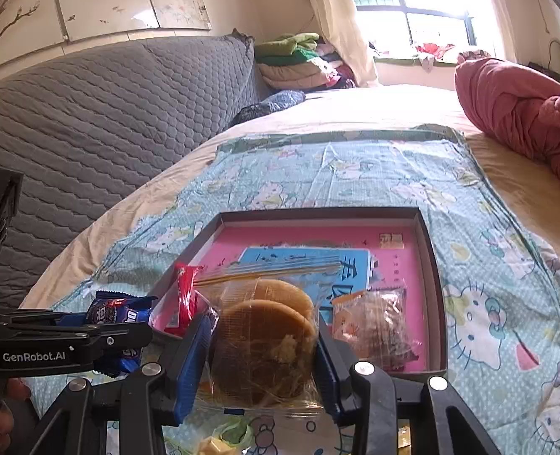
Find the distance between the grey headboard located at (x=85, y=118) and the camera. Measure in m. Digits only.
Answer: 0.563
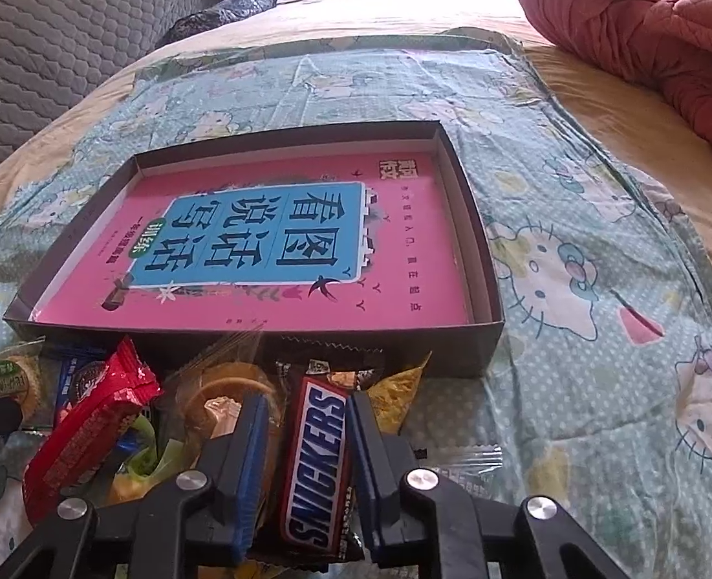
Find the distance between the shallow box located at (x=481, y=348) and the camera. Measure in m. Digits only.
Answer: 0.173
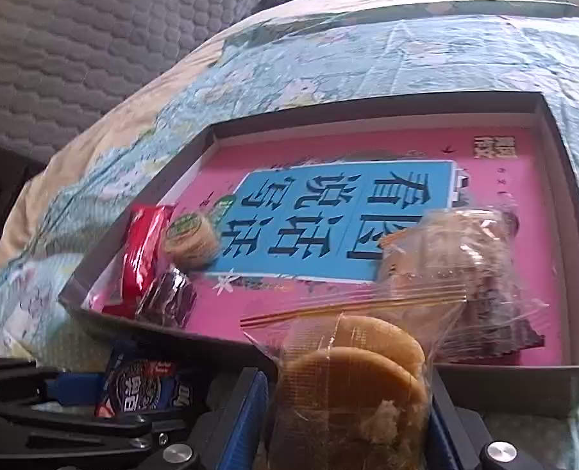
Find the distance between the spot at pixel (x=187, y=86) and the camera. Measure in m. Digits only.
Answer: 0.636
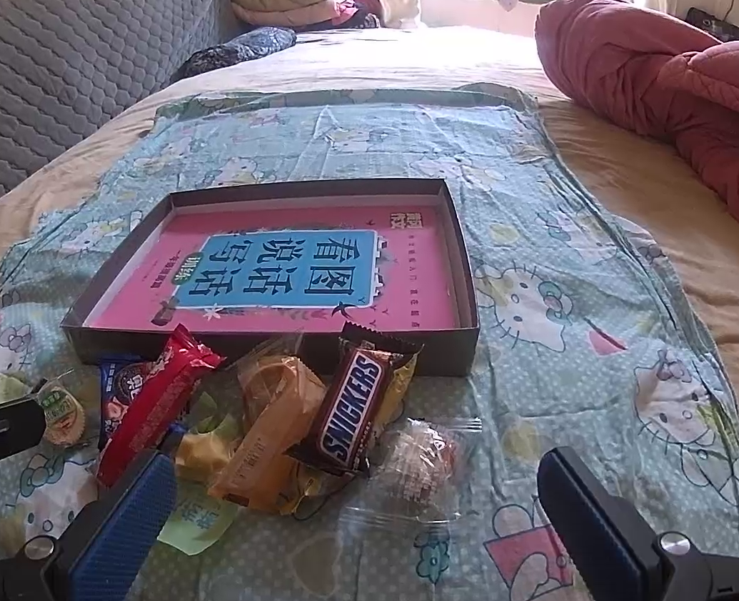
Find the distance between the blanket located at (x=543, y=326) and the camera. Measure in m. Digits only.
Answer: 0.309
